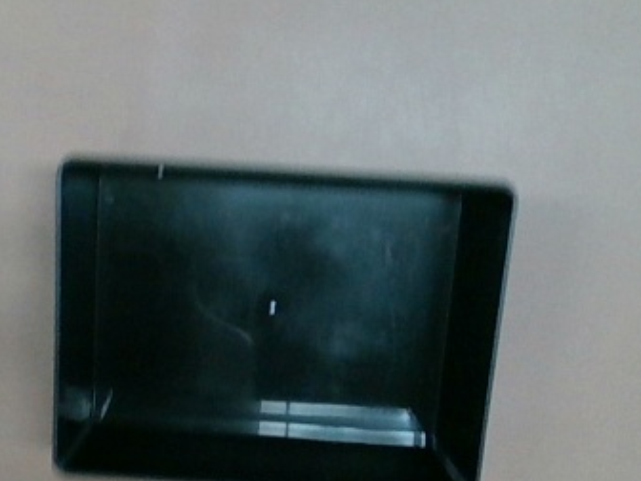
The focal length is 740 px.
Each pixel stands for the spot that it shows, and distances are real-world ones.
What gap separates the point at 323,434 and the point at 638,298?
286 mm

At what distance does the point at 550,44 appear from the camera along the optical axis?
2.043 ft

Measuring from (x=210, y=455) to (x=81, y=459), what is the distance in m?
0.111

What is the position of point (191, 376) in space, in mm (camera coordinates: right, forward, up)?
(-112, 630, -119)

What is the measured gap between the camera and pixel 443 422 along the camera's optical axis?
2.123 ft

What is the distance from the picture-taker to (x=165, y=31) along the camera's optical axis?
598 mm

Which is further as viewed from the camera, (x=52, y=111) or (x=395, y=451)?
(x=395, y=451)

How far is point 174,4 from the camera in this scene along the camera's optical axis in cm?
59.6

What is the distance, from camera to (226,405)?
635 millimetres

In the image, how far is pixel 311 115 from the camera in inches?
24.23

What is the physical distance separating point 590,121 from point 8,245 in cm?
49.0

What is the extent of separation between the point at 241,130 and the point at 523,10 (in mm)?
238

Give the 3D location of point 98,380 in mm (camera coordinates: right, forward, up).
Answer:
(-195, 623, -123)

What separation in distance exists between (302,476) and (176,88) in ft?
1.106

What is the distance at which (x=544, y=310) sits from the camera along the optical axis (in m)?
0.649

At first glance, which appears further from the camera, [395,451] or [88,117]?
[395,451]

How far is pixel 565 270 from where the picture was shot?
64.6 cm

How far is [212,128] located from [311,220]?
111 mm

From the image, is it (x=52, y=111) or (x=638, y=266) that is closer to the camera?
(x=52, y=111)

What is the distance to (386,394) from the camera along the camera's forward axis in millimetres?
646

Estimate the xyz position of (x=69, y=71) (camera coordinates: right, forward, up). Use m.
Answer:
(-0.206, 0.595, 0.139)
